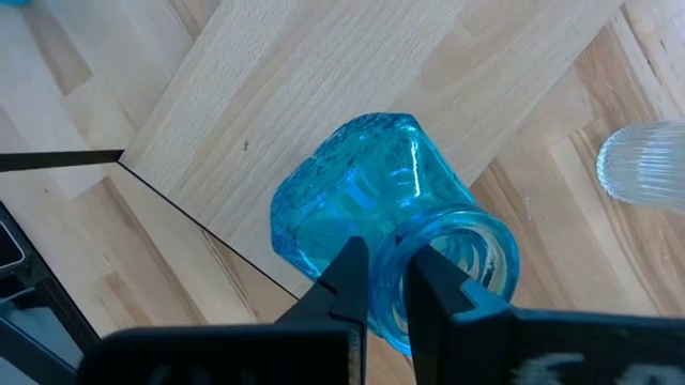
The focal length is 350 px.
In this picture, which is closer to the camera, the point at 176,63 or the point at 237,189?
the point at 237,189

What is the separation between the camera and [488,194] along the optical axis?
0.27 meters

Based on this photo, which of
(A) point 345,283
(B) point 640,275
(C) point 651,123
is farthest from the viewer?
(B) point 640,275

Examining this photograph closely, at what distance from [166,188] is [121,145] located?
0.08m

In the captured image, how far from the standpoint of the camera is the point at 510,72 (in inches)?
8.32

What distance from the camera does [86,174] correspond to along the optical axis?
0.934ft

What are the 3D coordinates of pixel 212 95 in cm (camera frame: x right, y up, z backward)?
(-8.9, 6.3, -22.5)

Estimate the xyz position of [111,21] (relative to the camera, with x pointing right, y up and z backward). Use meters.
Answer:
(-0.185, 0.132, -0.266)

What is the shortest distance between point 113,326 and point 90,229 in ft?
0.29

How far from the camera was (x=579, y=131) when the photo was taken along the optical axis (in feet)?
0.84

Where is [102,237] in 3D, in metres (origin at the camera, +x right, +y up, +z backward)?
(-0.210, -0.039, -0.292)

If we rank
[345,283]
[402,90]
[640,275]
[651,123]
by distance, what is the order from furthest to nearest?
[640,275] > [651,123] > [402,90] > [345,283]

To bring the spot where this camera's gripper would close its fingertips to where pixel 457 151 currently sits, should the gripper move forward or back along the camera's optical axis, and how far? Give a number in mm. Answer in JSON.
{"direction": "forward", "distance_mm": 110}

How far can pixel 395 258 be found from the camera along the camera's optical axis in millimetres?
93

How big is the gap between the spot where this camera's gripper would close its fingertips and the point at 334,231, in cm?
1.7

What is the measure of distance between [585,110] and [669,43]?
7.1 cm

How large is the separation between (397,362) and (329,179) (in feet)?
0.76

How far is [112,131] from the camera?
27.7cm

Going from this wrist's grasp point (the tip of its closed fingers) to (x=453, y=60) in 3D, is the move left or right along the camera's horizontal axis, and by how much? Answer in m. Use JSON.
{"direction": "right", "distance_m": 0.053}

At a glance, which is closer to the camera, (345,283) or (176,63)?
(345,283)

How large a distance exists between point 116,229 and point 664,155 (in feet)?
1.31

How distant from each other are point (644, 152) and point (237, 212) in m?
0.27

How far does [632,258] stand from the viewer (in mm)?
268

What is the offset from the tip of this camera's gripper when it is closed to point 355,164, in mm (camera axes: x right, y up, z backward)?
(-9, 28, -4)

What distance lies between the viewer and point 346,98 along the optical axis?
0.722 ft

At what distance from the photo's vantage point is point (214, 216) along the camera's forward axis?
0.775ft

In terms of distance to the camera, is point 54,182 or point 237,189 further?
point 54,182
